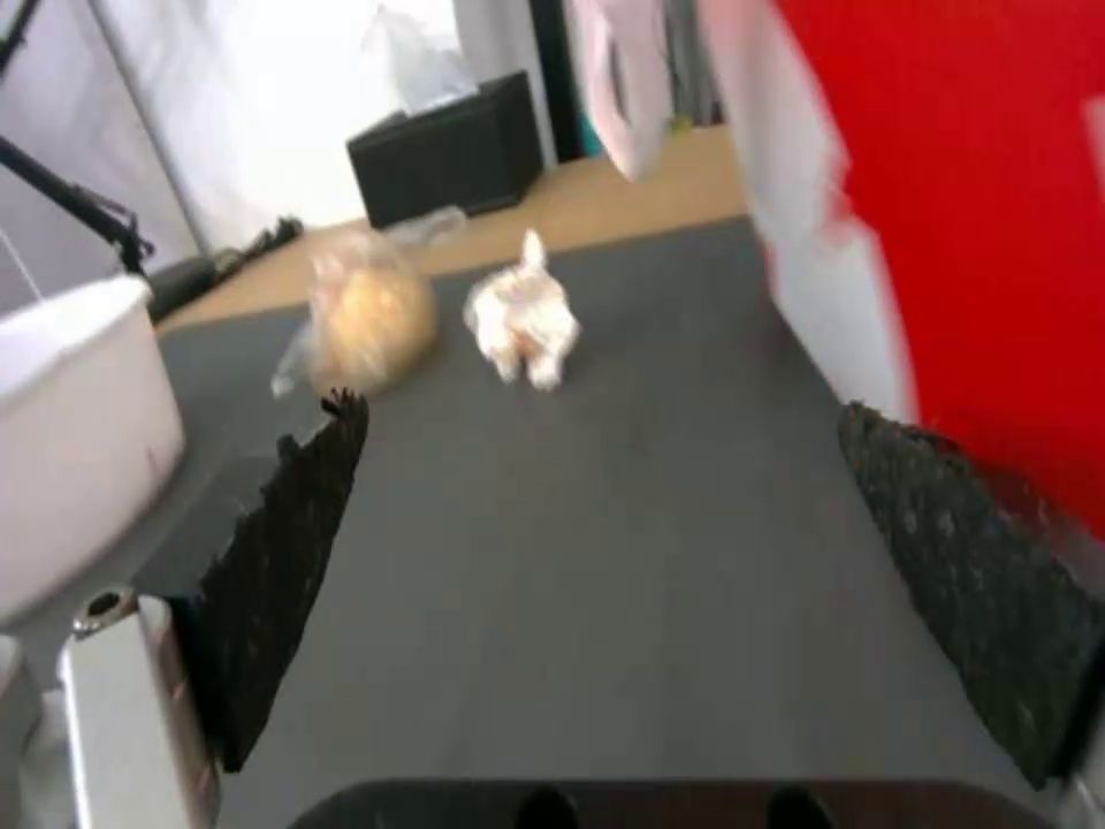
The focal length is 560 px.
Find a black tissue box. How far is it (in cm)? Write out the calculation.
Location: (466, 153)
Opposite edges: (359, 186), (537, 132)
Size in pixels = sqrt((537 - 359)**2 + (186 - 132)**2) = 186 px
Actual size ~ 23.0 cm
Depth = focal length * actual size / size in pixels = 560 * 23.0 / 186 = 69.2 cm
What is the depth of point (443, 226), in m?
0.609
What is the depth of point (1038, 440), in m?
0.110
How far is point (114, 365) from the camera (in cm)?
34.9
